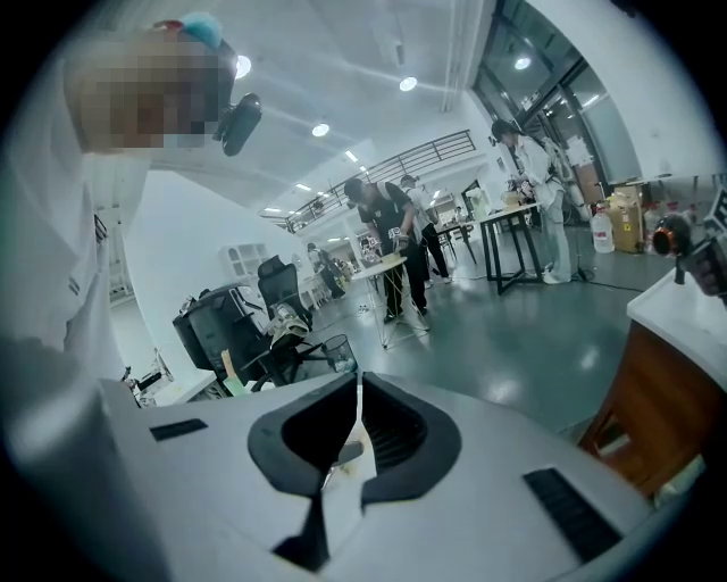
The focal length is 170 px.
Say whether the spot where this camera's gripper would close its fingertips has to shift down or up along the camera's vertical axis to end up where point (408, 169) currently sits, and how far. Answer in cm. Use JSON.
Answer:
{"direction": "up", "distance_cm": 410.6}

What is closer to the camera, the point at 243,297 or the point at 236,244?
the point at 243,297

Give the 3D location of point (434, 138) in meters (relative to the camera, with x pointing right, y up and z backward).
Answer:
(2.532, 5.068, -4.446)

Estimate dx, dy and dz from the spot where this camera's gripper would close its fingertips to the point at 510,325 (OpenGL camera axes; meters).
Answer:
(1.109, -0.228, -0.893)

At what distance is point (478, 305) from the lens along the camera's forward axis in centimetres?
146.5

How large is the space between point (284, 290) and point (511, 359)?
1953 millimetres

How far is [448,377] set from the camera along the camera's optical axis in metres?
0.882

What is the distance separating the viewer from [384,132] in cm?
493.2

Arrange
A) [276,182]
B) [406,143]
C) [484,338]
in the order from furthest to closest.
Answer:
[276,182] > [406,143] > [484,338]

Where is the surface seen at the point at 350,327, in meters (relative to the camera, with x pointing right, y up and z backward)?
(-0.130, -0.556, -2.296)

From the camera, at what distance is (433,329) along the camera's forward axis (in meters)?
1.449

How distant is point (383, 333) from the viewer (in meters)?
1.765

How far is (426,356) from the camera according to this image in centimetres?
115.4

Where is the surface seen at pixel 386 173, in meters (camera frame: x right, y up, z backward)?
(0.963, 4.084, -5.441)

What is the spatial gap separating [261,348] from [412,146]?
274.98 inches

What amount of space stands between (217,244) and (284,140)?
13.930 feet

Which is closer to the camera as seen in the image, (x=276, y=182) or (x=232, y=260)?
(x=232, y=260)

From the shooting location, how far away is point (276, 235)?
4162 mm

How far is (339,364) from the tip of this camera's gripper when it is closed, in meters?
1.389

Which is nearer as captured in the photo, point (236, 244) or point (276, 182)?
point (236, 244)

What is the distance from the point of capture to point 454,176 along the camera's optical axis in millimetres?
4950

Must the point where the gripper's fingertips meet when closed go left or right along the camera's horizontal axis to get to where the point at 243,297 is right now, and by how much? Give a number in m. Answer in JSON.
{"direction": "left", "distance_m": 1.236}

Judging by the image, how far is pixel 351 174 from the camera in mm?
5908

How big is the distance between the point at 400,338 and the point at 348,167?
6.756 metres

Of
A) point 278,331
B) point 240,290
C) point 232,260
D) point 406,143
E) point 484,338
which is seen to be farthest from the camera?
point 406,143

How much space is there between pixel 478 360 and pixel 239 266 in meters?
3.645

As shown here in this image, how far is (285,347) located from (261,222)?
3.775m
